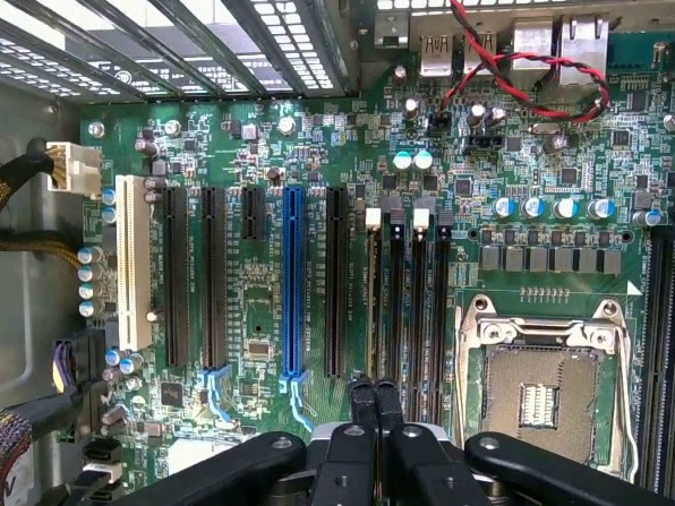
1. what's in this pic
A black gripper reaches over a green computer motherboard with expansion slots, memory slots, a CPU socket and cables inside a metal case.
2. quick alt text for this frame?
Robot gripper over a green motherboard
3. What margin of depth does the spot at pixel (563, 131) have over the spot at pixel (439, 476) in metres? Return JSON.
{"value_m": 0.115}
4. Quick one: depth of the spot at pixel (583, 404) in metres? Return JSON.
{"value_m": 0.202}
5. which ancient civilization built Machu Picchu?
The Inca
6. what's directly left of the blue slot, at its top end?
A short black slot
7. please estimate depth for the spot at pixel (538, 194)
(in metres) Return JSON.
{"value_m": 0.202}
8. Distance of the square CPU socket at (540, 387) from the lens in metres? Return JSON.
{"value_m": 0.205}
